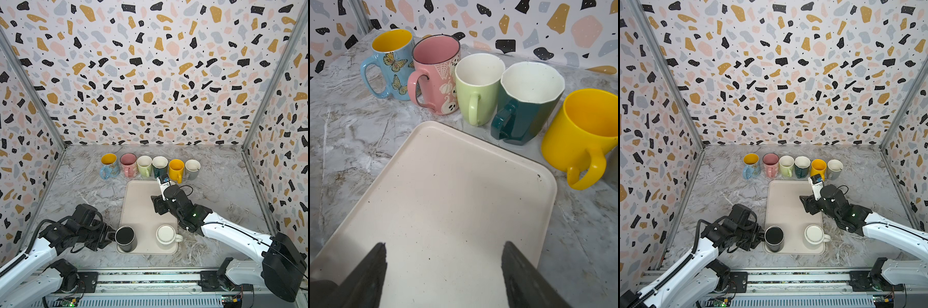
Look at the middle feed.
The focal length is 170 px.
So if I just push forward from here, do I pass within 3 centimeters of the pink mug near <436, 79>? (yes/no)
no

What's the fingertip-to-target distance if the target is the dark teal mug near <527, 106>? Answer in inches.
It's 8.1 inches.

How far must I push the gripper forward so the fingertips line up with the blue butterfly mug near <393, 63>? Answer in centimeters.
The blue butterfly mug near <393, 63>: 31.6 centimeters.

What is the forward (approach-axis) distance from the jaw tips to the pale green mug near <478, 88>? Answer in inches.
I'd say 8.6 inches.

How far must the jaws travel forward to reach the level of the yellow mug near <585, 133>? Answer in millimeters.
The yellow mug near <585, 133>: 132 millimeters.

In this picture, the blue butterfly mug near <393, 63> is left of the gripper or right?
Pretty sure it's left.

